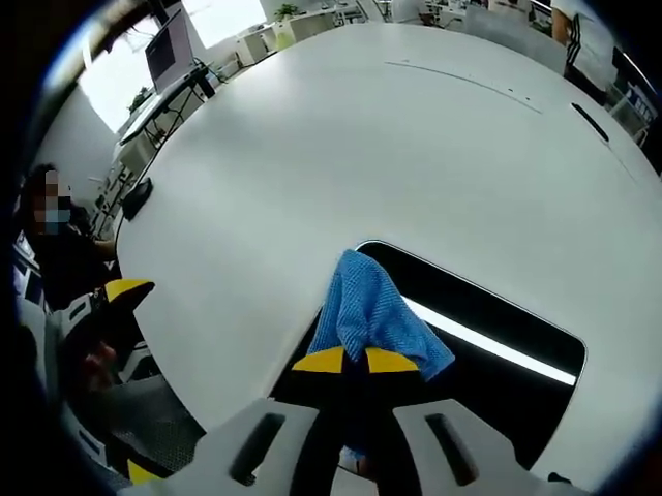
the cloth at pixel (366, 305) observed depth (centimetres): 11.3
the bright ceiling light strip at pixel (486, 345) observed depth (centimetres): 11.2
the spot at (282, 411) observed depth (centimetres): 5.4
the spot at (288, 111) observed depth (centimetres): 26.7
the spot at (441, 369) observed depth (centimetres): 10.6
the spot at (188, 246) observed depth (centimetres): 20.1
